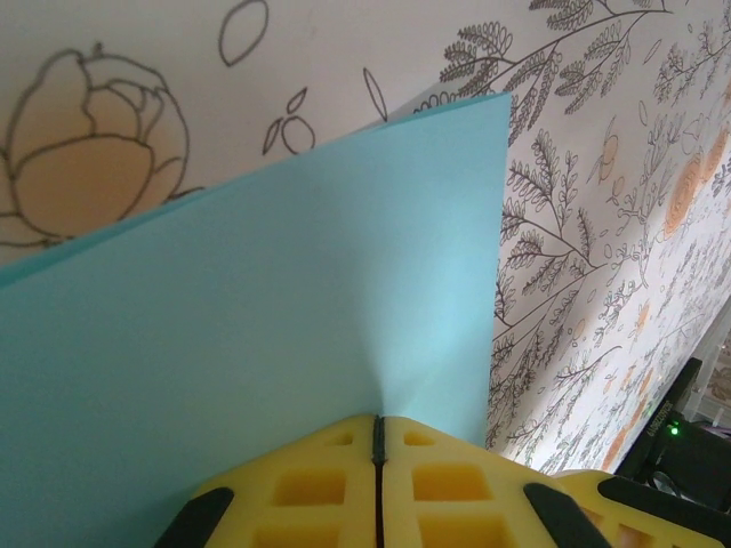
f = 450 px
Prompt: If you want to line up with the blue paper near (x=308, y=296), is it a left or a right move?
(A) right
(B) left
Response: B

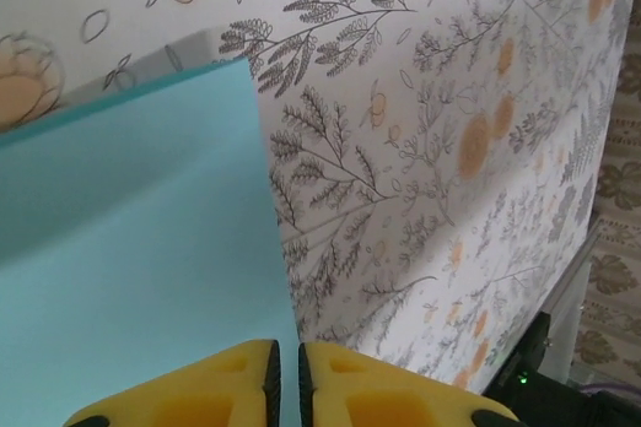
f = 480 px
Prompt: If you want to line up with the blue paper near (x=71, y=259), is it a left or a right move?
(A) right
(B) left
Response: B

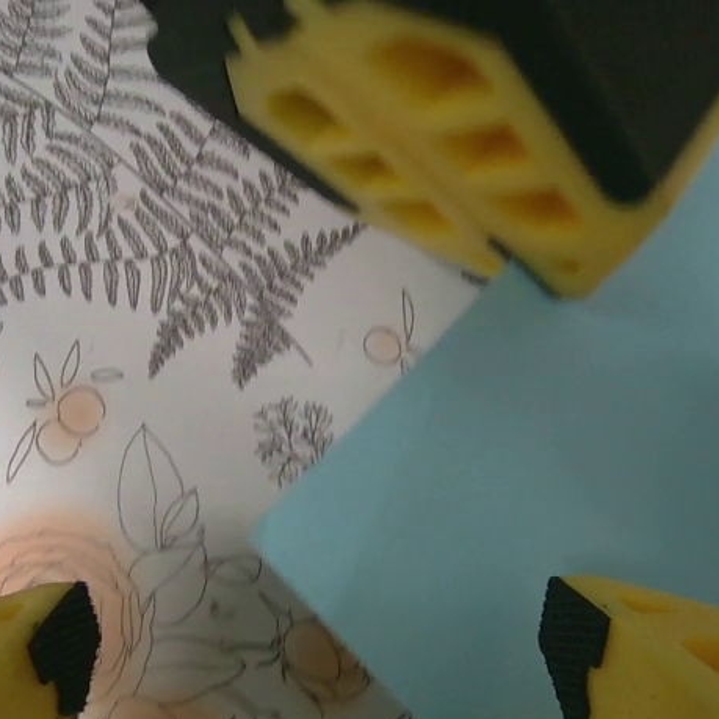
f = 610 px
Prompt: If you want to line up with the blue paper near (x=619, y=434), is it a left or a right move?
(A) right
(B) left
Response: A

